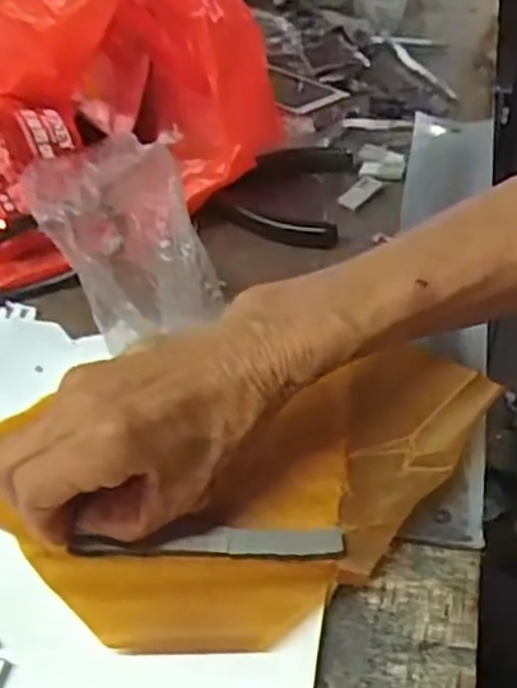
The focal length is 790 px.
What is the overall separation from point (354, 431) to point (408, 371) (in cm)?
3.6

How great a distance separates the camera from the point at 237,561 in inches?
12.17

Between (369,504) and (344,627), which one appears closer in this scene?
(344,627)

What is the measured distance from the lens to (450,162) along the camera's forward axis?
512mm

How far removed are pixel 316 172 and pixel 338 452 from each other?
0.23 m

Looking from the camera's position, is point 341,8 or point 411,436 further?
point 341,8

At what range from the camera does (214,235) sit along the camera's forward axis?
0.50m

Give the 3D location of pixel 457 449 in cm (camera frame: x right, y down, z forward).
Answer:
(8.3, 4.5, 32.2)

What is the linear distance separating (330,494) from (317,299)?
8.5cm

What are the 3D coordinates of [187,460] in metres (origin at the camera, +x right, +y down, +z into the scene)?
(-0.026, 0.045, 0.294)

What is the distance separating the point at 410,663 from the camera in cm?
28.0

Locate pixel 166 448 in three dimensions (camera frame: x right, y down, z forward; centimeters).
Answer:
(-3.3, 3.9, 28.6)

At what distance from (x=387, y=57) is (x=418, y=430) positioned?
39.8 cm

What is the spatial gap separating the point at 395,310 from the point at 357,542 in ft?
0.31

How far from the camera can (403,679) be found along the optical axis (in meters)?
0.28

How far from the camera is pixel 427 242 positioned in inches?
12.65

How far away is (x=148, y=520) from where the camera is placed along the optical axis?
30.2 centimetres

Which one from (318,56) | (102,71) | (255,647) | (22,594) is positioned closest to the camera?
(255,647)

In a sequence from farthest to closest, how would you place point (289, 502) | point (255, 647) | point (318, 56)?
1. point (318, 56)
2. point (289, 502)
3. point (255, 647)

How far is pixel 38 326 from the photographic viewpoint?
438 millimetres

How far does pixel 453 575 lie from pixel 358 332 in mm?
106

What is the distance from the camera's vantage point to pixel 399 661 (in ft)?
0.92

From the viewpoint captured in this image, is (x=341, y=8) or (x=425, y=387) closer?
(x=425, y=387)
